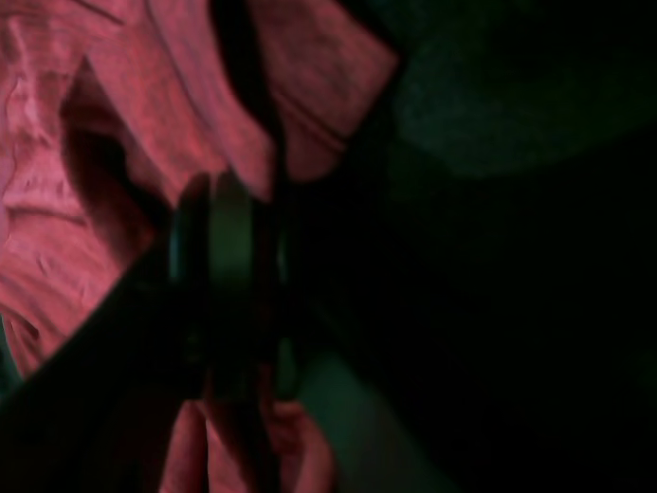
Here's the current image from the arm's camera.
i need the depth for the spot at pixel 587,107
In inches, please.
2.7 in.
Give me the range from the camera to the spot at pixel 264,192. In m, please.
0.098 m.
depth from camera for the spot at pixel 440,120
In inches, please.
3.2 in.
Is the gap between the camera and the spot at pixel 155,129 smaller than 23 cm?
Yes.
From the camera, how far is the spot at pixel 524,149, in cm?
7.5 cm.
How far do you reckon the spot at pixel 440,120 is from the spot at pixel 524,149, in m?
0.013 m.
